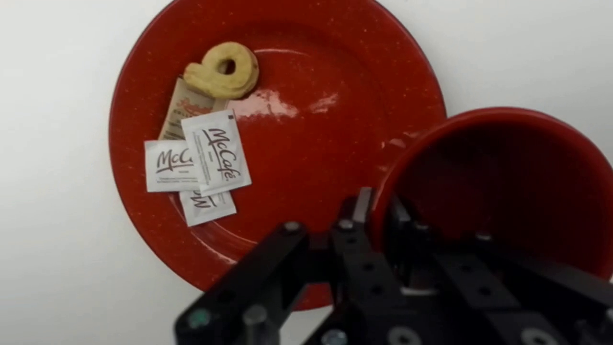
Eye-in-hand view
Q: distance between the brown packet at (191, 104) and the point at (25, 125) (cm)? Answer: Roughly 16.0cm.
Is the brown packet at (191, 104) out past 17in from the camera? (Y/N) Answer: N
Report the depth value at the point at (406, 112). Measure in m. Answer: The depth is 0.262m.
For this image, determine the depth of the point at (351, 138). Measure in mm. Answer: About 284mm.
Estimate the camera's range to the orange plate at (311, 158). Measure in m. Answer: Looks like 0.291m.
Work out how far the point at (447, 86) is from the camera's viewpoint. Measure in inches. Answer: Somewhere near 10.8in.
